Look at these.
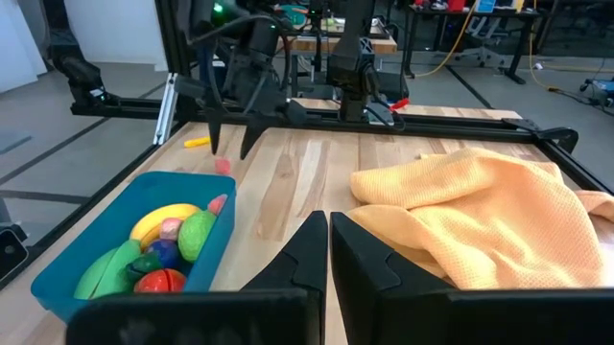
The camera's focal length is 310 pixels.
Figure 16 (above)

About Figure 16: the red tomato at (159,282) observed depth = 26.8 cm.
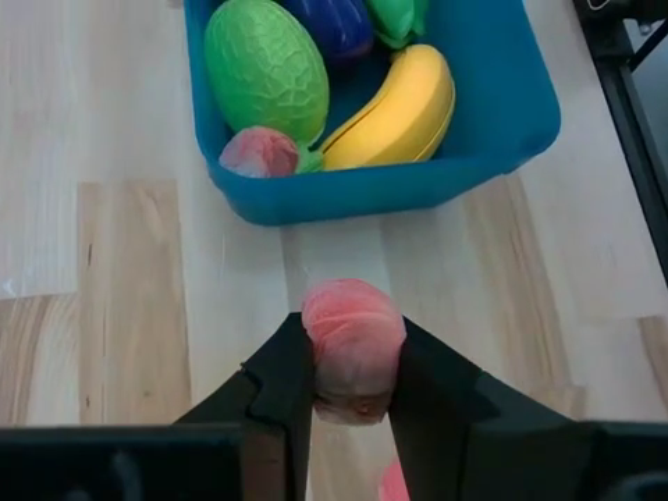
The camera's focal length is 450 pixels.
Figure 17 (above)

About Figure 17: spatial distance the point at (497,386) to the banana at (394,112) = 14.5 cm.
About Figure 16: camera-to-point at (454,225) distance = 37.6 cm.
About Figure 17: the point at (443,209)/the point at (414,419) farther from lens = The point at (443,209).
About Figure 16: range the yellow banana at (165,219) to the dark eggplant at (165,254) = 5.0 cm.
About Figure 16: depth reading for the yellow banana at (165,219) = 35.6 cm.
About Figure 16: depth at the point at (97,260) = 30.3 cm.
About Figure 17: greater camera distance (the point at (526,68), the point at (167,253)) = The point at (167,253).
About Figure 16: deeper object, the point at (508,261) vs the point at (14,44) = The point at (14,44).
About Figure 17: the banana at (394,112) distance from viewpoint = 19.3 cm.
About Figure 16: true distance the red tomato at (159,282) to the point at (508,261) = 35.8 cm.
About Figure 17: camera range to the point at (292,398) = 6.6 cm.
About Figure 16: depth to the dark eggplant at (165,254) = 32.0 cm.
